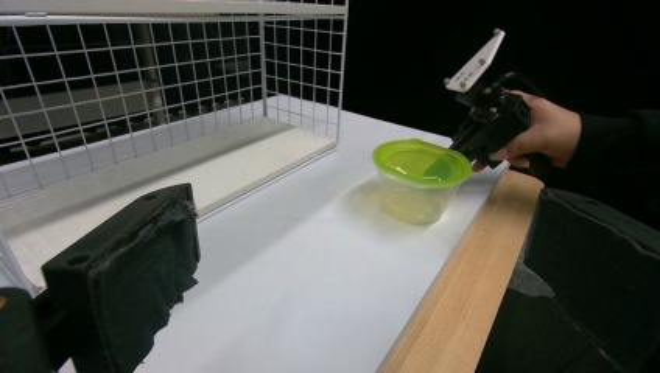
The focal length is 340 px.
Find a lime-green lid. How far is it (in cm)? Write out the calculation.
Pixel: (430, 167)
Edges: (374, 149), (466, 178)
Apparent size = sqrt((466 - 374)^2 + (178 - 149)^2) = 96 px
Physical size ≈ 10.2 cm
Distance from the camera = focal length * physical size / apparent size = 340 * 10.2 / 96 = 36.1 cm
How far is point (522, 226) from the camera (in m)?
0.411
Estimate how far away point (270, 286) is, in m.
0.277
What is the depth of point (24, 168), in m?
0.391
